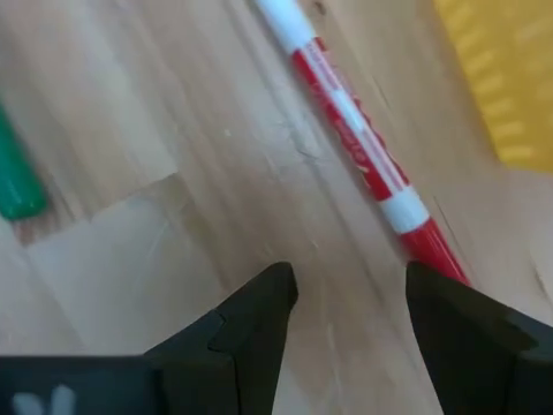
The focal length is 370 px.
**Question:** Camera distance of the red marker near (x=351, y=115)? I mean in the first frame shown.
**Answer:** 10.4 centimetres

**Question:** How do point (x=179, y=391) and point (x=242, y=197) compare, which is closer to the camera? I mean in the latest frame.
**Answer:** point (x=179, y=391)

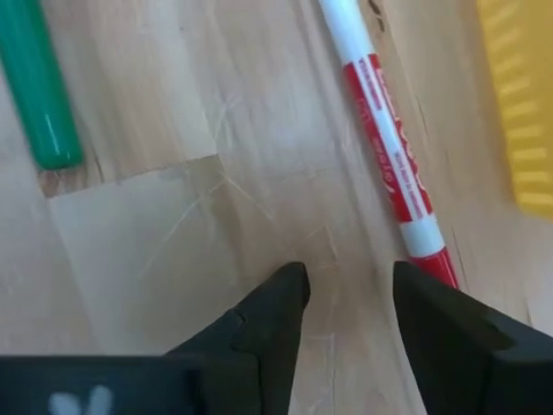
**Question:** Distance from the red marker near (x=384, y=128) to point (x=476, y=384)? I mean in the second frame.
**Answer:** 6.8 centimetres

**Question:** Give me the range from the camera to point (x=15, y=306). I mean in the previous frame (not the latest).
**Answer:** 9.7 centimetres

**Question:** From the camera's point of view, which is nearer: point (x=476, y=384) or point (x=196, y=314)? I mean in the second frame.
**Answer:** point (x=476, y=384)

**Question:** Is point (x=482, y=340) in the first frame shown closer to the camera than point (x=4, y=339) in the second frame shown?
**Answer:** yes

